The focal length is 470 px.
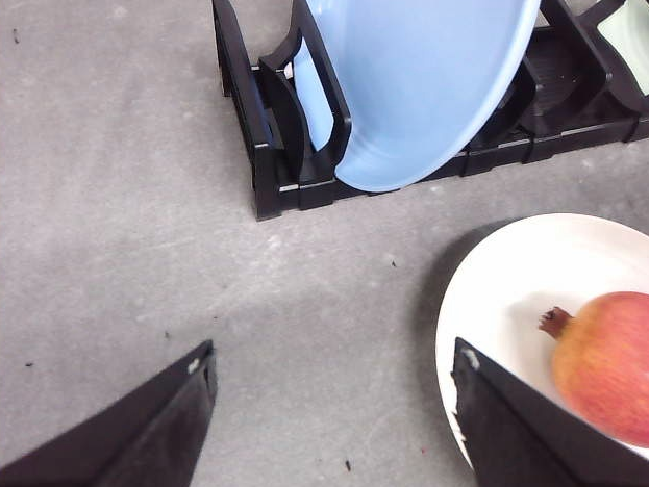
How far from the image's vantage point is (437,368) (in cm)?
27.0

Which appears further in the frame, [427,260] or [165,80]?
[165,80]

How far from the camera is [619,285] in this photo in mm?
316

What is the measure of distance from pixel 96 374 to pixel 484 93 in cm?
24.8

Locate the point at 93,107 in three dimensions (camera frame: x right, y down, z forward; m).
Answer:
(-0.165, -0.097, 0.342)

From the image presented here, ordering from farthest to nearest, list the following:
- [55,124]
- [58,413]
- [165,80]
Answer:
1. [165,80]
2. [55,124]
3. [58,413]

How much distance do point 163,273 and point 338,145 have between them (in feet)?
0.439

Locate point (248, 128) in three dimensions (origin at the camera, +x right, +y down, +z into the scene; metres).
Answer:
(-0.041, -0.063, 0.258)

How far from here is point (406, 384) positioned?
283mm

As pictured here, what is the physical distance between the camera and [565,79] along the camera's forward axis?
0.360 m

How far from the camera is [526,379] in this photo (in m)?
0.291

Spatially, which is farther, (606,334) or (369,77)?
(369,77)

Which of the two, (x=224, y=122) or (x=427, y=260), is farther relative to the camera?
(x=224, y=122)

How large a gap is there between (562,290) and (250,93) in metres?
0.237

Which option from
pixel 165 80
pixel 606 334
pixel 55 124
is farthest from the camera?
pixel 165 80

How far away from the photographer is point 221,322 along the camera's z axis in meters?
0.288

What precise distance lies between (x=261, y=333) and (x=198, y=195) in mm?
105

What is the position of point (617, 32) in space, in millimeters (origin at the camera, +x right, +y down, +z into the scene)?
(240, -173, 383)

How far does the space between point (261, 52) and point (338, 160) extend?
148mm

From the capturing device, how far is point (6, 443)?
0.814 feet

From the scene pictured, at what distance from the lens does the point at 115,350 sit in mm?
274

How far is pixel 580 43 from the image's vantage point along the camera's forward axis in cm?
31.1

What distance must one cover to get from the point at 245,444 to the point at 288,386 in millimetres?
38
